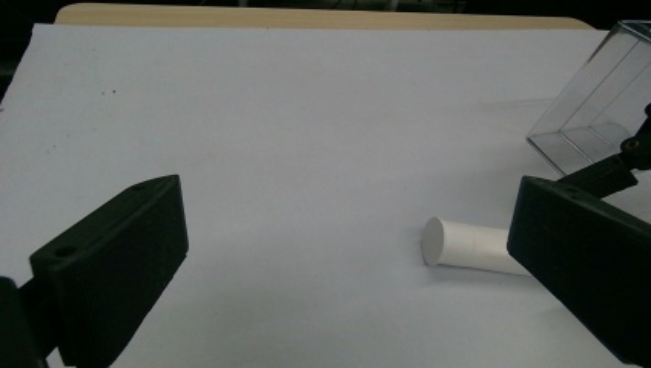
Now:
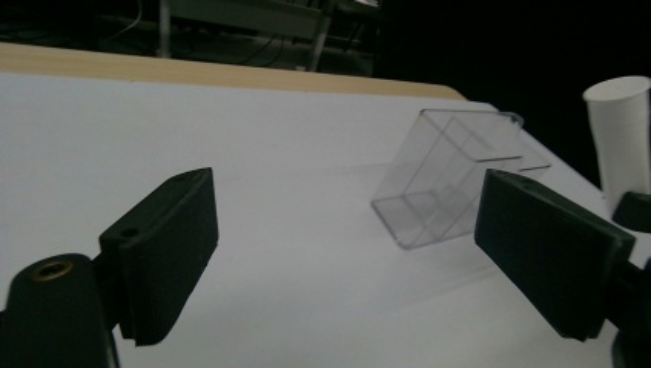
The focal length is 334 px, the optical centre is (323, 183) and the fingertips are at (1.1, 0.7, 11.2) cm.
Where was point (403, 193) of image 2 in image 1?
[560, 129]
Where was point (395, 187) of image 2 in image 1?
[553, 123]
